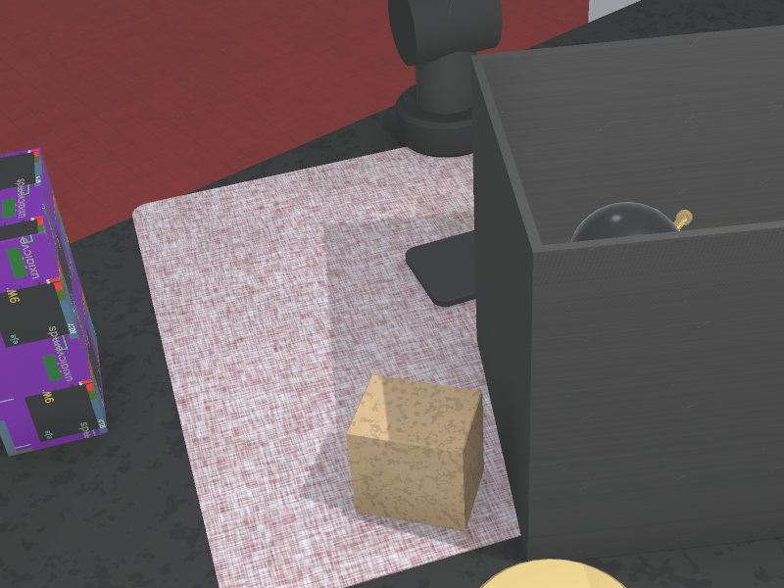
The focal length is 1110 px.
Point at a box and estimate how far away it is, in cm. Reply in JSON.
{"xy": [416, 452], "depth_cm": 62.4}
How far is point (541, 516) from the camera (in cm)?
61.0
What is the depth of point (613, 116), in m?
0.684
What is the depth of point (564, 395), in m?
0.555
